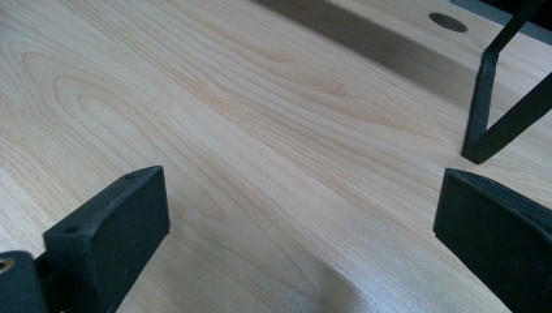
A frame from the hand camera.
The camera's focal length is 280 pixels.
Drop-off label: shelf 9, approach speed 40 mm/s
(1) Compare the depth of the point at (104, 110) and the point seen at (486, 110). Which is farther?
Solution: point seen at (486, 110)
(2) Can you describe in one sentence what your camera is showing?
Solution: A pale surface with a wood-grain pattern fills most of the view, with dark gripper jaws at the lower left and right and a black angular frame at the upper right.
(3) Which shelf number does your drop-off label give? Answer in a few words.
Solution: Shelf 9
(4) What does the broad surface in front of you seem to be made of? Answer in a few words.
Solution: Wood or wood-effect laminate
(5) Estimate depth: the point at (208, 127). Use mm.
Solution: 179
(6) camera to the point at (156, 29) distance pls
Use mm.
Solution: 235
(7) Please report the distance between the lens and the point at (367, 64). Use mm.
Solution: 266
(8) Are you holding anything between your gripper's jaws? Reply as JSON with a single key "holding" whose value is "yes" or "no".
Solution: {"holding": "no"}
